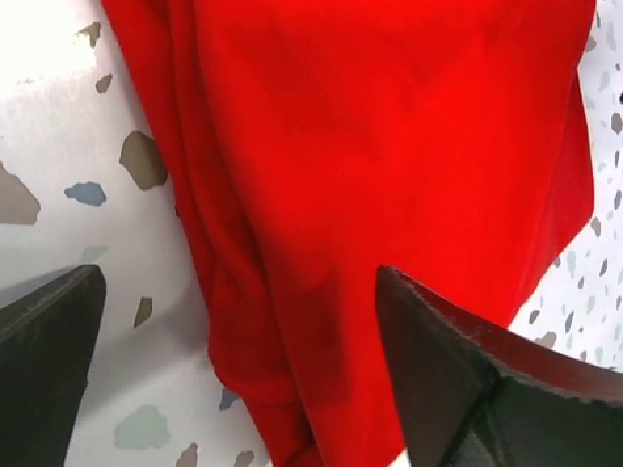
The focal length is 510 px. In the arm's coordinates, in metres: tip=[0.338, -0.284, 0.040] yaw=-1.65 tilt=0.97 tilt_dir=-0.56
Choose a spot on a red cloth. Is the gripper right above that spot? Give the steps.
Red cloth: at (352, 46)
Going straight down, the gripper lands at: (228, 273)
Gap right in the image ≈ 0.030 m
Gap up in the image ≈ 0.068 m
Image right, in the arm's axes = (cos(yaw), sin(yaw)) = (cos(-1.65), sin(-1.65)) = (-0.079, -0.997)
Image up, in the arm's axes = (-sin(yaw), cos(yaw)) = (0.997, -0.079)
Move = gap right · image right + gap up · image up = 0.030 · (-0.079, -0.997) + 0.068 · (0.997, -0.079) = (0.065, -0.035) m
Target = tip + move = (0.338, -0.284) + (0.065, -0.035) = (0.403, -0.319) m
Length of the move = √(0.065² + (-0.035)²) = 0.074 m
Lined up (within 0.02 m)? 0.074 ≥ 0.02, so no
